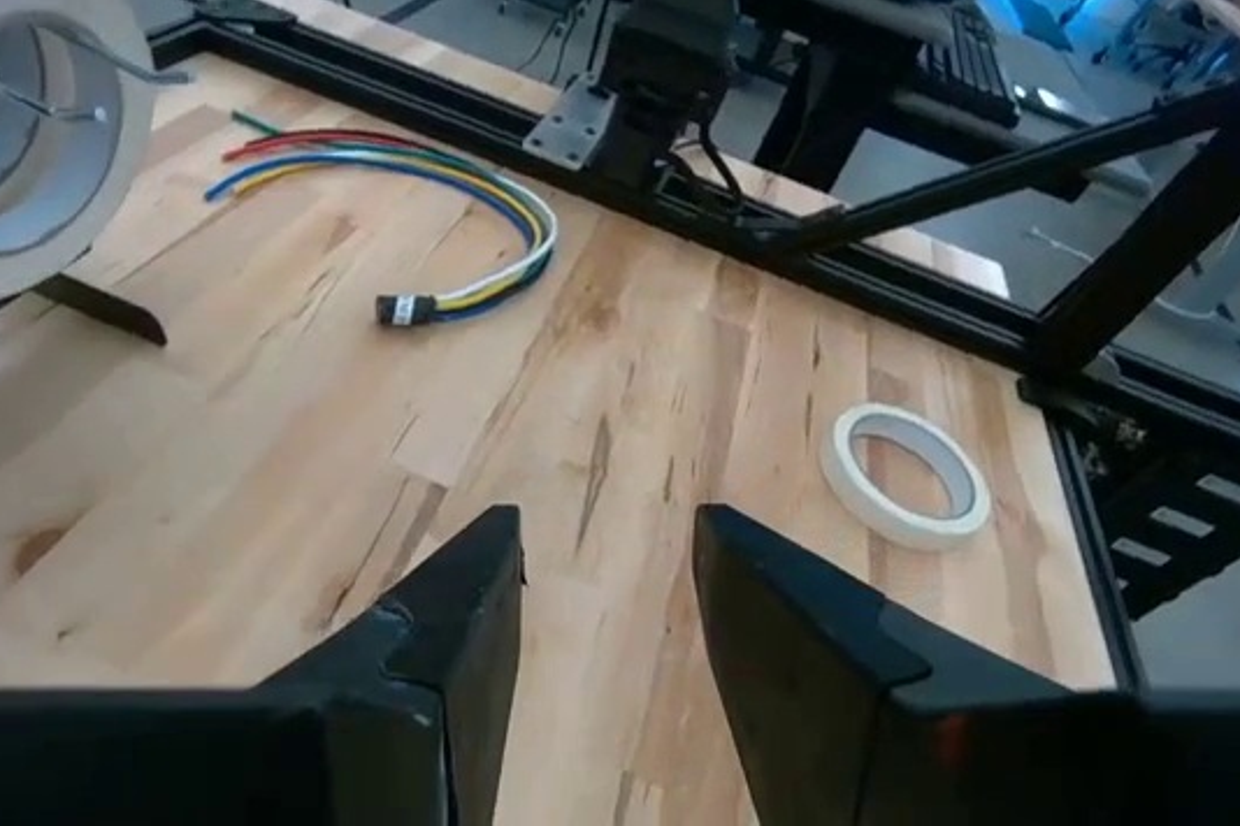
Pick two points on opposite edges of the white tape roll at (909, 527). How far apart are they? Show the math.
Physical size ≈ 9.7 cm
Edges: (842, 415), (965, 538)
Size in the image = √((965 - 842)² + (538 - 415)²) = 174 px
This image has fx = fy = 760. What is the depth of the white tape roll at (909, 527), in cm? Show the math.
Depth = focal length × physical size / size in the image = 760 × 9.7 / 174 = 42.4 cm
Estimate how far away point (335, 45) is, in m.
0.659
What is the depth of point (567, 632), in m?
0.337
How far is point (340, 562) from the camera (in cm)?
33.4
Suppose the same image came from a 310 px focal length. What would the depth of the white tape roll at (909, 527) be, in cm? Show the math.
Depth = focal length × physical size / size in the image = 310 × 9.7 / 174 = 17.3 cm
